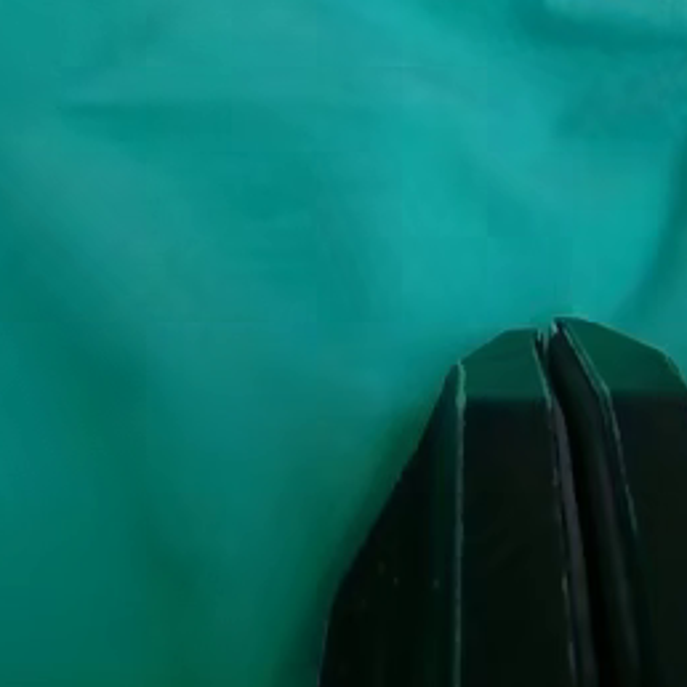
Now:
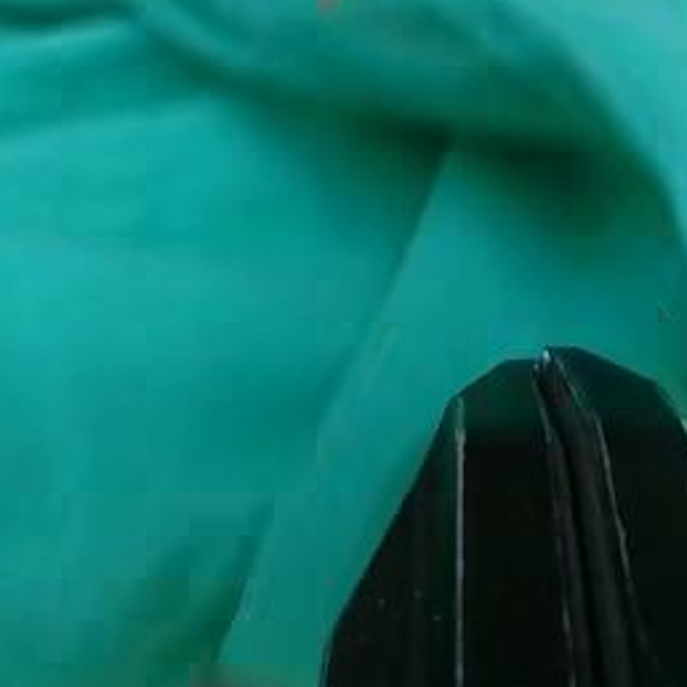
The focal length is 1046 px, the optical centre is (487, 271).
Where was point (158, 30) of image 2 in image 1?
out of view
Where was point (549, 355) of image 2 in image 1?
on the gripper
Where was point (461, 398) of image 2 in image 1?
on the gripper
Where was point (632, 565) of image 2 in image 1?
on the gripper
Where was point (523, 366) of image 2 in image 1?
on the gripper
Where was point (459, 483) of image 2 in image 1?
on the gripper
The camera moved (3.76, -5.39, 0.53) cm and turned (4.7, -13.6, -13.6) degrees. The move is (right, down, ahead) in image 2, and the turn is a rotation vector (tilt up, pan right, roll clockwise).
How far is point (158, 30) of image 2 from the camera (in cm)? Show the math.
Same point in image 1: out of view, so can't triangulate
Depth by eye ≈ 13.3 cm
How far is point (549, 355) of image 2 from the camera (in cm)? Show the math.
Same point in image 1: it moves with the camera, so can't triangulate
Depth by eye ≈ 9.0 cm
